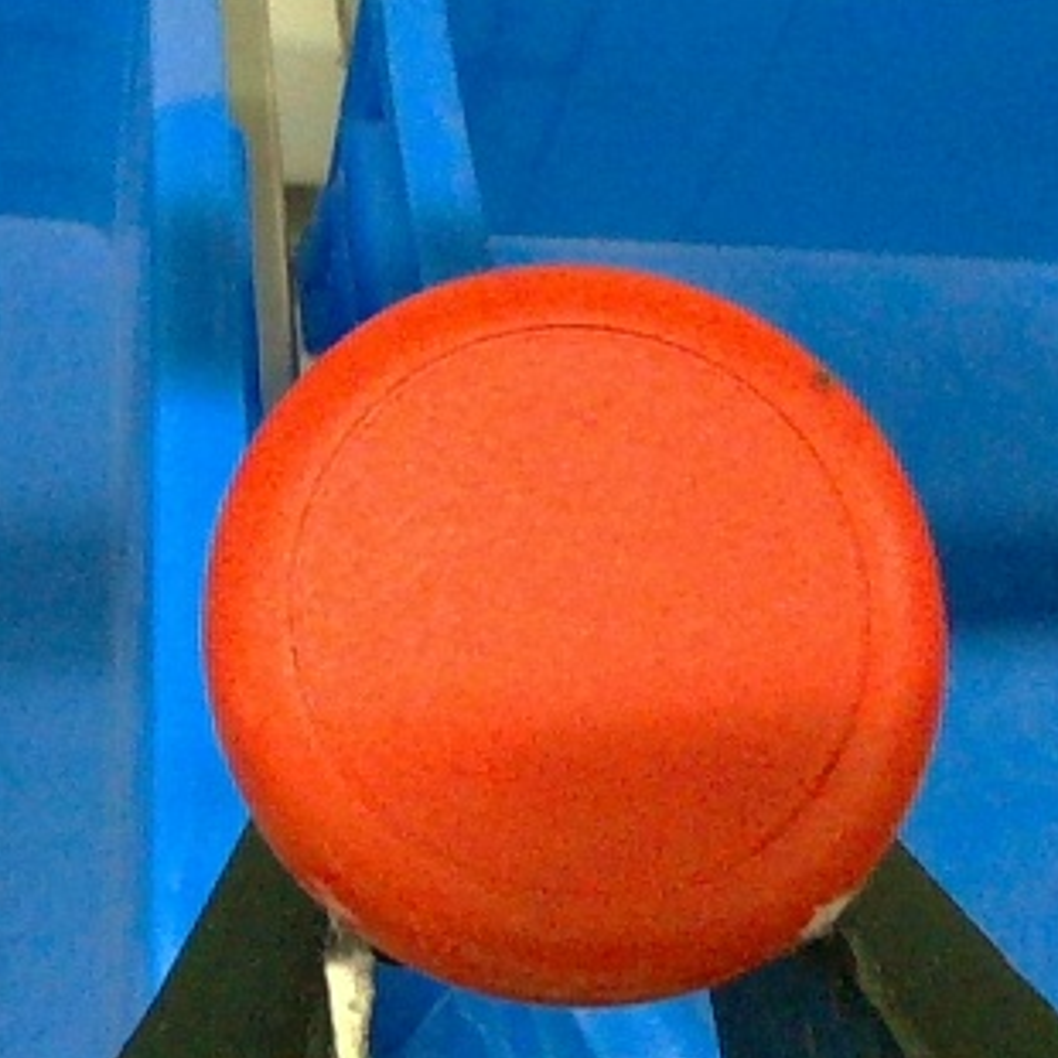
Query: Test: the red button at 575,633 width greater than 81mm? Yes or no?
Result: No
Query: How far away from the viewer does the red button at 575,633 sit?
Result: 66mm
